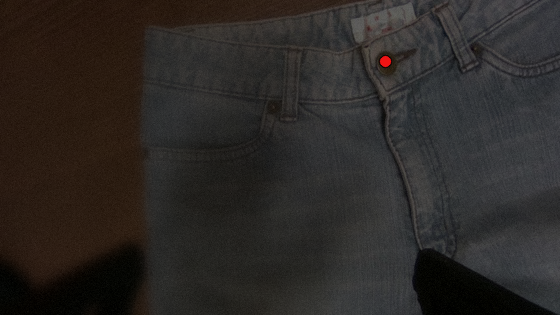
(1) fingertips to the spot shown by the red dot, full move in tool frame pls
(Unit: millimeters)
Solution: right by 80 mm, up by 43 mm, forward by 156 mm
